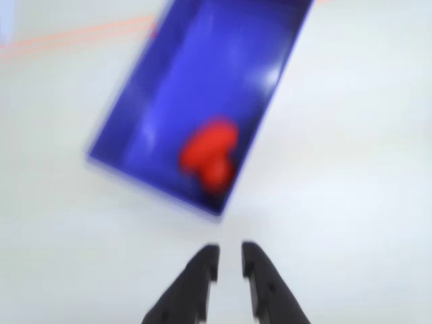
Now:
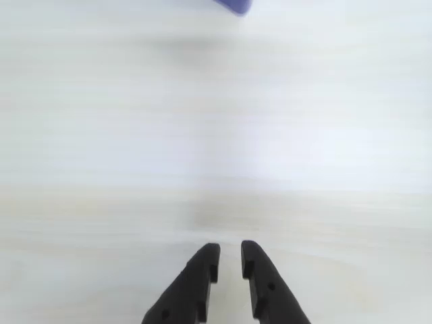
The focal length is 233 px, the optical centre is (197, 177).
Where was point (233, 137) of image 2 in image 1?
[235, 290]
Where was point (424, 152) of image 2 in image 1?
[382, 286]
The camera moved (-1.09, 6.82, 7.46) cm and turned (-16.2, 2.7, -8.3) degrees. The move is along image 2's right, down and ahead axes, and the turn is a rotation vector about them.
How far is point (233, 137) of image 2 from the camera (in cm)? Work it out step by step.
Match in image 1: (235, 290)
Lens distortion: small
With the camera's turn undone = (235, 290) rotated by (16.2, -2.7, 8.3) degrees = (210, 220)
Shift in y = 220 - 137 = 83 px
Pixels from centre = 220 - 177 = 43 px
Depth = (focal length * move down - pixels from centre * move ahead) / shift = (233 * 6.82 - 43 * 7.46) / 83 = (1589.06 - 320.78) / 83 = 1268.28 / 83 = 15.3 cm
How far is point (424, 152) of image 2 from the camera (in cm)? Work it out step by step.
Match in image 1: (382, 286)
Lens distortion: small
With the camera's turn undone = (382, 286) rotated by (16.2, -2.7, 8.3) degrees = (338, 232)
Shift in x = 338 - 424 = -86 px
Pixels from centre = 338 - 197 = 141 px
Depth = (focal length * move right - pixels from centre * move ahead) / shift = (233 * (-1.09) - 141 * 7.46) / (-86) = (-253.97 - 1051.86) / (-86) = -1305.83 / (-86) = 15.2 cm
